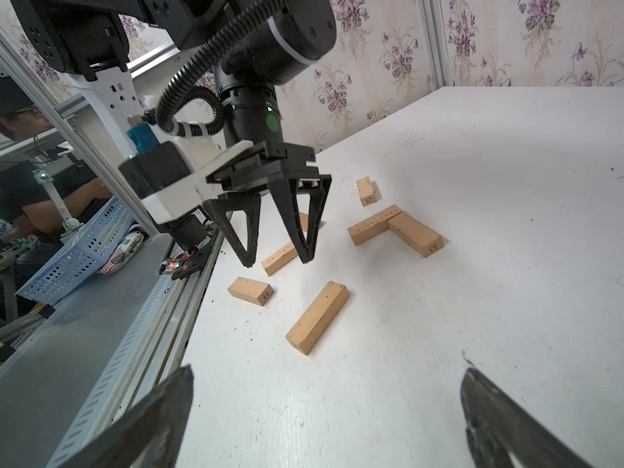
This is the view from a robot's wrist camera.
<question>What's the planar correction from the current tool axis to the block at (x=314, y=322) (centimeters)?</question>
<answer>left 0.7 centimeters, down 10.6 centimeters</answer>
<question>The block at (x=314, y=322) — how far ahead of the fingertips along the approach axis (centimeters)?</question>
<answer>13.8 centimeters</answer>
